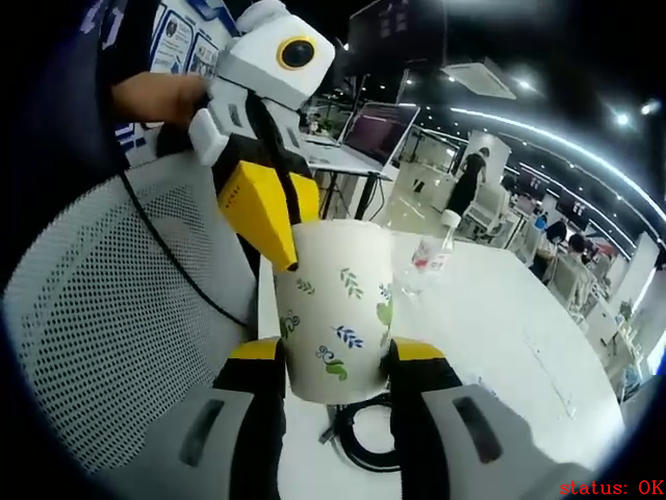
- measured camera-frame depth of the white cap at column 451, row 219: 33 cm.
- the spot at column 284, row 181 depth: 11 cm.
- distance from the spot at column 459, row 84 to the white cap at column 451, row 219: 445 cm.
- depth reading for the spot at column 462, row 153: 456 cm.
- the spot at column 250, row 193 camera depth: 8 cm.
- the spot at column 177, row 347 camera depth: 14 cm.
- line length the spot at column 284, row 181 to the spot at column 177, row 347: 17 cm.
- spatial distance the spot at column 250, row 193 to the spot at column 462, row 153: 599 cm.
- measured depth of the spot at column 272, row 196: 9 cm.
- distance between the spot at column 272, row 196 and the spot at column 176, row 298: 15 cm.
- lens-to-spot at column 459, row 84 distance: 283 cm.
